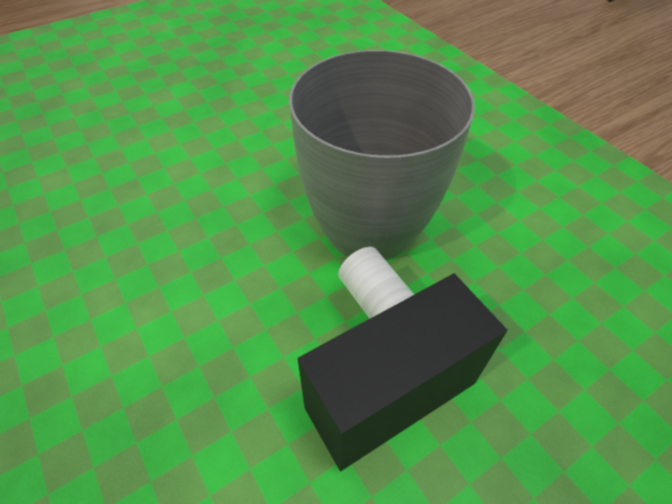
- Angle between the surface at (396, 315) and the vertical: 90°
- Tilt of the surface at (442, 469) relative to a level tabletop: 0°
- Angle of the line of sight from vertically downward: 38°
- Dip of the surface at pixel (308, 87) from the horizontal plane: 89°
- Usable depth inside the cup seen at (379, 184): 0.09 m
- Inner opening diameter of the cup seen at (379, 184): 0.09 m
